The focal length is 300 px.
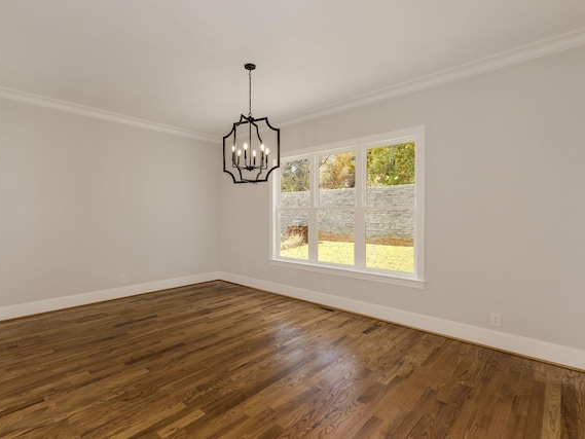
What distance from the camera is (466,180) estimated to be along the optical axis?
3326 millimetres

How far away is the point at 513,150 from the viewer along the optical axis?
10.0ft

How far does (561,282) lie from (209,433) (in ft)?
10.4

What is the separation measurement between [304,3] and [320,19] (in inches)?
8.8

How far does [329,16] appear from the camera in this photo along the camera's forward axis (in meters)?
2.42

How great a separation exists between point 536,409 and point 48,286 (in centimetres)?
538

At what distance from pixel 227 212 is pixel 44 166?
294 centimetres

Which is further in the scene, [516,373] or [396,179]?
[396,179]

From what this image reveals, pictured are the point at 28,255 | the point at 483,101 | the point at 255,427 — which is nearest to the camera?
the point at 255,427

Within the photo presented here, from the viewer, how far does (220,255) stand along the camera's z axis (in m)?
6.15

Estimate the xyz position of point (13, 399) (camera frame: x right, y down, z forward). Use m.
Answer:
(-2.01, 1.30, 2.11)

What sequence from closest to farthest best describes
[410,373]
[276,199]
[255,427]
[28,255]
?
[255,427], [410,373], [28,255], [276,199]

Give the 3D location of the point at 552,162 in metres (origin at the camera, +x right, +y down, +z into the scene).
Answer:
(2.36, -0.51, 2.86)

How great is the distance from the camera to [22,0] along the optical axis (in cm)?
212

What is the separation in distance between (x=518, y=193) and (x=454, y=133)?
887 millimetres

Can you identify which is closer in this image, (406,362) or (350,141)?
(406,362)

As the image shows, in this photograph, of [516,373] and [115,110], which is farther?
[115,110]

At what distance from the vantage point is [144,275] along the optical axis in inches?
199

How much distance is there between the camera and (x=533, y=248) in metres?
2.96

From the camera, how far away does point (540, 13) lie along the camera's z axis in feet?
8.00

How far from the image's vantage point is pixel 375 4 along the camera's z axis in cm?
229

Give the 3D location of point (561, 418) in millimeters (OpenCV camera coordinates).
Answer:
(1778, 1321, 2085)

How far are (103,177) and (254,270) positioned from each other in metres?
2.89
